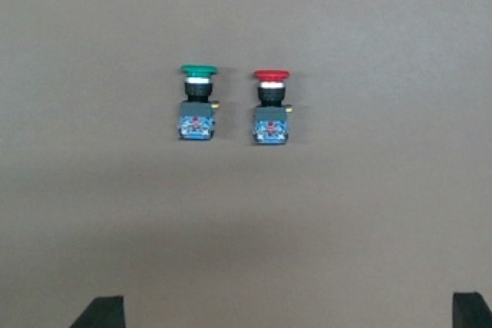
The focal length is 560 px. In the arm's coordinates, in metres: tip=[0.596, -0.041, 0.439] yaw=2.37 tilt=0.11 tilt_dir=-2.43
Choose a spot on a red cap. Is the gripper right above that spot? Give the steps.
Red cap: at (267, 75)
Where the gripper would land: (308, 154)
Gap right in the picture ≈ -0.043 m
Gap up in the picture ≈ 0.087 m
Picture right, in the arm's axes = (cos(yaw), sin(yaw)) = (cos(2.37), sin(2.37)) = (-0.717, 0.697)
Picture up, in the arm's axes = (-sin(yaw), cos(yaw)) = (-0.697, -0.717)
Move = gap right · picture right + gap up · picture up = -0.043 · (-0.717, 0.697) + 0.087 · (-0.697, -0.717) = (-0.030, -0.092) m
Target = tip + move = (0.596, -0.041) + (-0.030, -0.092) = (0.566, -0.133) m
Distance to move = √((-0.030)² + (-0.092)²) = 0.097 m
Lined up (within 0.02 m)? 0.097 ≥ 0.02, so no
